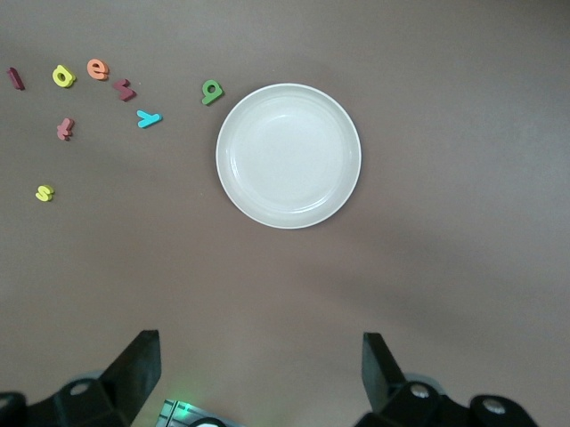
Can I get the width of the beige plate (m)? ~0.198 metres
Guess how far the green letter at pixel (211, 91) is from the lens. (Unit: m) ~0.474 metres
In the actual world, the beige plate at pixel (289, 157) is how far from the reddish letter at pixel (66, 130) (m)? ~0.328 metres
